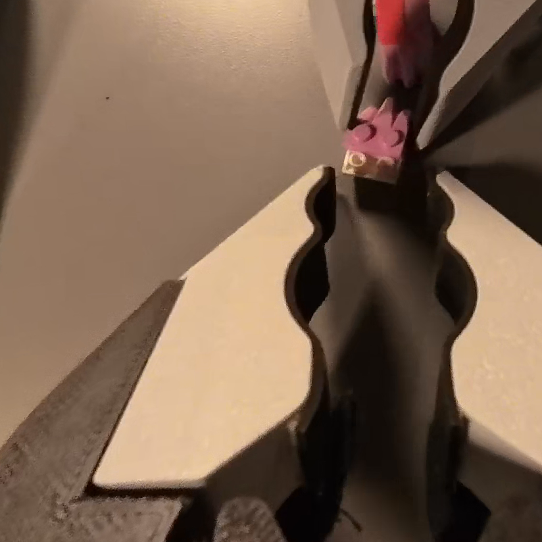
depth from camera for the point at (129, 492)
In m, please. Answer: 0.070
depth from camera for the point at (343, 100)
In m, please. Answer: 0.138
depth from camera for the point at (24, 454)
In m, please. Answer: 0.077
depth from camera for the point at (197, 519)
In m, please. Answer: 0.068
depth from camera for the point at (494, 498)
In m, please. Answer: 0.069
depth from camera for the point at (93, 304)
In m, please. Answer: 0.166
